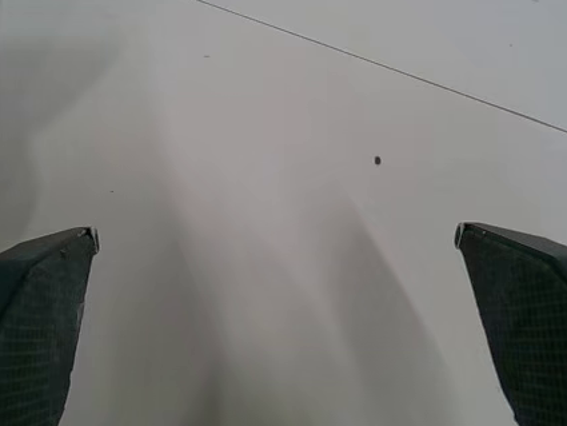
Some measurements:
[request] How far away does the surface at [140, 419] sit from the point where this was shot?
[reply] 0.103 m
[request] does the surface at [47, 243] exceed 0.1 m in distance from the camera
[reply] no
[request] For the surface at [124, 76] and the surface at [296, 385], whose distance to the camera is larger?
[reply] the surface at [124, 76]
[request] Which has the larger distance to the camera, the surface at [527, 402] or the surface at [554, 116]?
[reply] the surface at [554, 116]
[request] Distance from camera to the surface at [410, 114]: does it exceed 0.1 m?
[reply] yes
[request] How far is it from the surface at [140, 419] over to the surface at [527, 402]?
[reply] 0.070 m
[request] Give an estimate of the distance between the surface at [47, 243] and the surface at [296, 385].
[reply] 0.061 m
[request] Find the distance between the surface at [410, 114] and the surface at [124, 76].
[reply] 0.105 m
